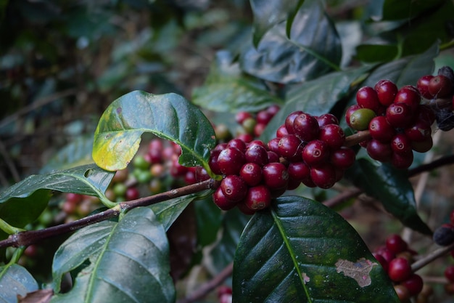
**Is the breadth of the green leaf seen at (154, 121) smaller than 0.08m? Return a boolean.**
True

**Let's figure out how wide the maroon berry seen at (332, 136) is. (in m)**
0.014m

**What's the actual width across the red coffee cherry seen at (315, 152), in m?**
0.012m

**What's the ripe coffee berry seen at (306, 127)'s width, in m?**
0.013m

**What's the range from the camera to the red coffee cherry seen at (315, 152), in m?**
0.328m

**Could you work out the distance between the red coffee cherry seen at (315, 152) and the maroon berry seen at (332, 136), in m?**
0.013m

**What is the distance between the camera and the ripe coffee berry seen at (306, 127), in m?**
0.334m

